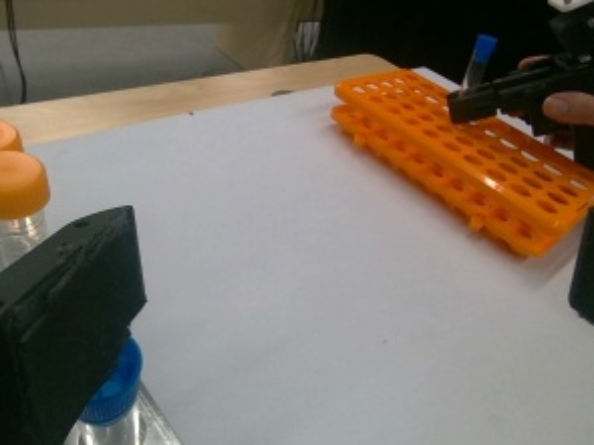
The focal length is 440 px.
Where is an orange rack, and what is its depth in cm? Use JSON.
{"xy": [498, 176], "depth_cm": 35.7}
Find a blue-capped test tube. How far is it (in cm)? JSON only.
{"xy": [486, 41], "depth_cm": 36.5}
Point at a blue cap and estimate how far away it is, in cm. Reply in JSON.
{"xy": [113, 399], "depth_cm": 12.8}
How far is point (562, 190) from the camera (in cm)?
36.3
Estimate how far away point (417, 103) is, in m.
0.44
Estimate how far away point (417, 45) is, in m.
1.36
